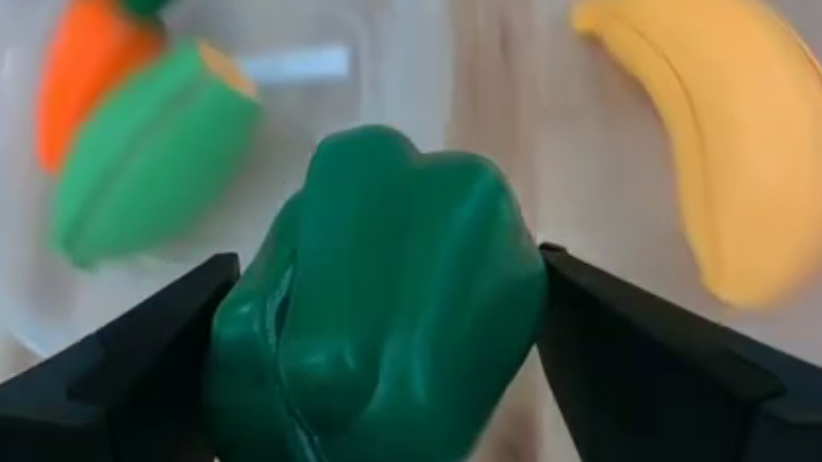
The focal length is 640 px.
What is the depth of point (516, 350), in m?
0.084
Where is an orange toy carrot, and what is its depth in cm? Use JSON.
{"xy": [109, 34], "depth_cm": 22.7}
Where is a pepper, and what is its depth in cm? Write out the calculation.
Pixel: (376, 321)
Edges: (252, 263), (496, 400)
Size in the image = sqrt((496 - 252)**2 + (400 - 263)**2) = 280 px
True size ~ 3.5 cm
Distance = focal length * true size / size in the image = 640 * 3.5 / 280 = 8.0 cm
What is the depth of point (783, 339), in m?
0.156
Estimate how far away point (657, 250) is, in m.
0.173
